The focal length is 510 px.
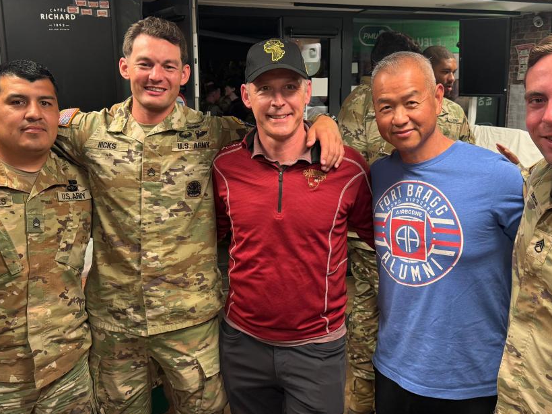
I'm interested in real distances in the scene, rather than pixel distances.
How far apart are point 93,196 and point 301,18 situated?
15.4 ft

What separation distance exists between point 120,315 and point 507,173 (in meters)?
1.51

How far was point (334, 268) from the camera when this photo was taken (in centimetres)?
188

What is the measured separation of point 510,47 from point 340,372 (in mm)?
6770

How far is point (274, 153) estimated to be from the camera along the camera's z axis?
1891 mm

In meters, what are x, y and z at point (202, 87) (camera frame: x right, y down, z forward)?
(-0.90, -1.46, 6.22)

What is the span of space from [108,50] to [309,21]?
2.75m

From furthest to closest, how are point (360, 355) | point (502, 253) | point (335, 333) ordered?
point (360, 355)
point (335, 333)
point (502, 253)

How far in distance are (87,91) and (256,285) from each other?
3.07 meters

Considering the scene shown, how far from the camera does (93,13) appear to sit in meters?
4.09

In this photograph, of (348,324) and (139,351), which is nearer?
(139,351)

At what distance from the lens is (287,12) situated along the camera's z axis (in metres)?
5.97

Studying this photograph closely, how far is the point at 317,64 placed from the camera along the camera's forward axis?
20.5 feet

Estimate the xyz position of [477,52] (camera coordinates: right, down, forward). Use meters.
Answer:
(2.71, -2.09, 6.78)

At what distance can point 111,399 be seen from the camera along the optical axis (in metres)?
2.11

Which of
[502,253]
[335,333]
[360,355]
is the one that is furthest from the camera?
[360,355]

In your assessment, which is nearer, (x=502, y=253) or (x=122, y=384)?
(x=502, y=253)

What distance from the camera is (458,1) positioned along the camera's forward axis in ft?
19.9

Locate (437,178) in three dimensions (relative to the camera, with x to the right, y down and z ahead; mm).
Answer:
(525, -95, 1659)

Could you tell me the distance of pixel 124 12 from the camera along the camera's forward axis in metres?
4.16

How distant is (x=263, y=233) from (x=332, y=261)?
0.89 feet

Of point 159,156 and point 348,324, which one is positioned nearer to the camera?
point 159,156

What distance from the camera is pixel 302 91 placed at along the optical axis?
1.88 metres
